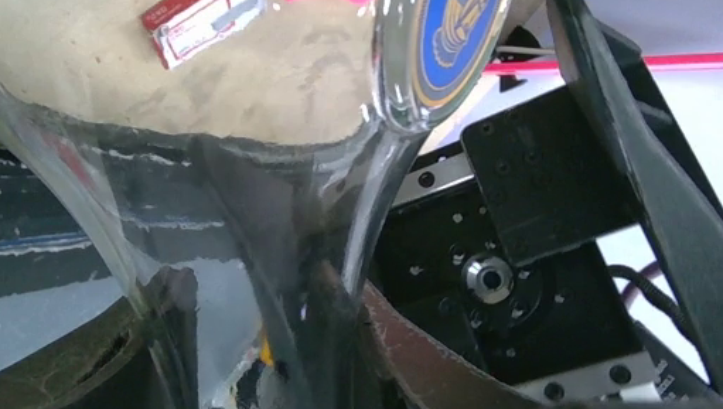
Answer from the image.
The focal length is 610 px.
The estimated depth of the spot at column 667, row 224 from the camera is 16.4 centimetres.
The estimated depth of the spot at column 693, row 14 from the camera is 75.1 centimetres.
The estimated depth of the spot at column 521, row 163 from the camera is 20.8 centimetres.
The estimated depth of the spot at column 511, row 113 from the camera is 21.1 centimetres.
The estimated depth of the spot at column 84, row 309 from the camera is 44.5 centimetres.
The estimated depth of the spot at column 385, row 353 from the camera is 8.7 centimetres.
